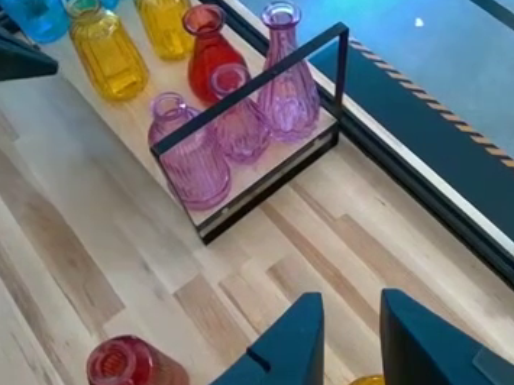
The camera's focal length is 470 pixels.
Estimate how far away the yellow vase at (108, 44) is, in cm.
50.5
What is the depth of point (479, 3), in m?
1.881
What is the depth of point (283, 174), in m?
0.536
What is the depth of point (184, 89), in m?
0.557
